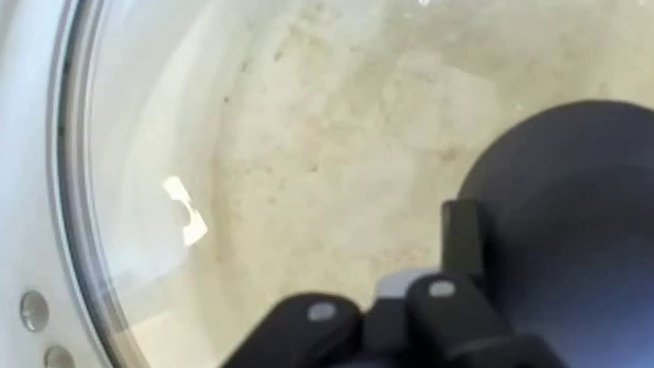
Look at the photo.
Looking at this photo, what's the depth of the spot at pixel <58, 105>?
211 mm
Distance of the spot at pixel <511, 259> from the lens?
148 mm
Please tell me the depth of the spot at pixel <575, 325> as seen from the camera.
144 mm
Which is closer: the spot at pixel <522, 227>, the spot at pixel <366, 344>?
The spot at pixel <366, 344>
